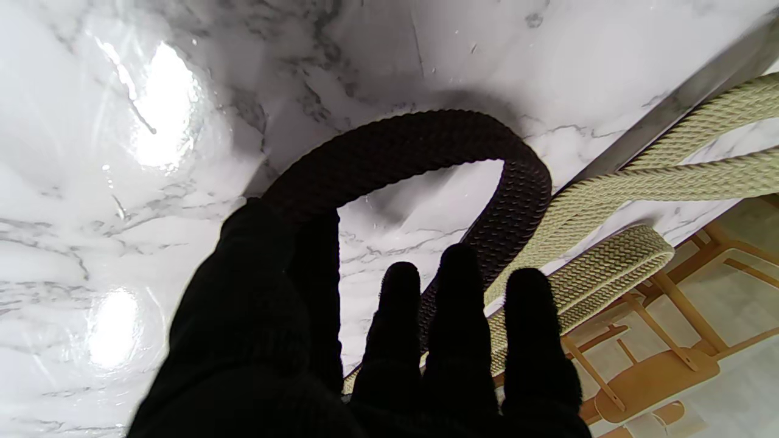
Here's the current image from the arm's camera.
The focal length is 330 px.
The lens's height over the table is 11.3 centimeters.
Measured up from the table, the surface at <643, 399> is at 11.8 centimeters.
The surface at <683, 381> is 12.0 centimeters above the table.
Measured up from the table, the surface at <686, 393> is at 13.4 centimeters.
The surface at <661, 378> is 10.5 centimeters above the table.
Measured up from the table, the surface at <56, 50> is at 0.0 centimeters.
